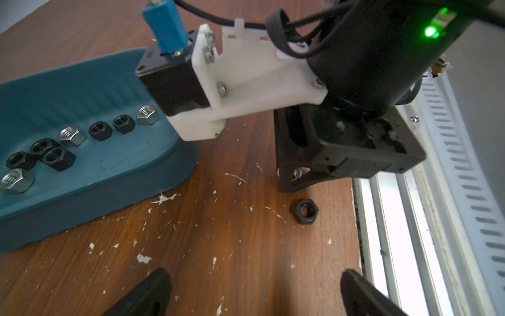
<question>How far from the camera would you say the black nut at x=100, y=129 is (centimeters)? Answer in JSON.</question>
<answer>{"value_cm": 22.5}</answer>
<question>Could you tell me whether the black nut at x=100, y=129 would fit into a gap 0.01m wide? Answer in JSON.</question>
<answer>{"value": false}</answer>
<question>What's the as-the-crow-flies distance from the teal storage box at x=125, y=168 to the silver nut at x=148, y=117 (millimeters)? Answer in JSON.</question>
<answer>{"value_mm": 124}</answer>
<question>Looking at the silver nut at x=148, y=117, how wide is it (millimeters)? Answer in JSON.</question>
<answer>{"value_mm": 24}</answer>
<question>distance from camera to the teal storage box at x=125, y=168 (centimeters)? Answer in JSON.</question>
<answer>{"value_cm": 13.3}</answer>
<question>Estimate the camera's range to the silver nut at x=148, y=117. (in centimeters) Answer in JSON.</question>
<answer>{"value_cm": 23.1}</answer>
